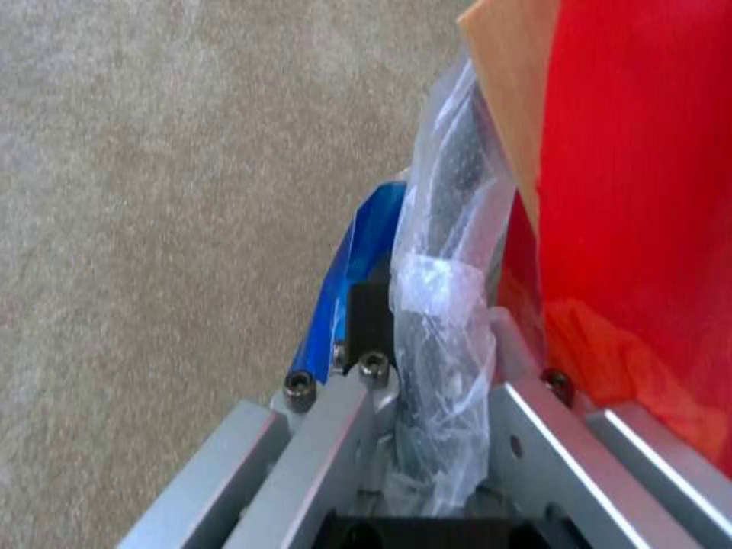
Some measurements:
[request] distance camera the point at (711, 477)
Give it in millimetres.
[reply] Seen from the camera, the point at (711, 477) lies at a depth of 67 mm.
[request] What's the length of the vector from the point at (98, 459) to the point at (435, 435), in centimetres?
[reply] A straight line from the point at (98, 459) to the point at (435, 435) would be 35.5 cm long.
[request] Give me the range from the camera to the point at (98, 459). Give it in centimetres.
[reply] The estimated depth of the point at (98, 459) from the camera is 32.7 cm.
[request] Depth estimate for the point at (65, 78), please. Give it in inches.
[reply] Relative to the camera, the point at (65, 78) sits at a depth of 16.5 in.
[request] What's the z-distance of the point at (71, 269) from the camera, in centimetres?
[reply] Seen from the camera, the point at (71, 269) lies at a depth of 36.6 cm.
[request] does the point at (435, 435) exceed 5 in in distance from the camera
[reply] No
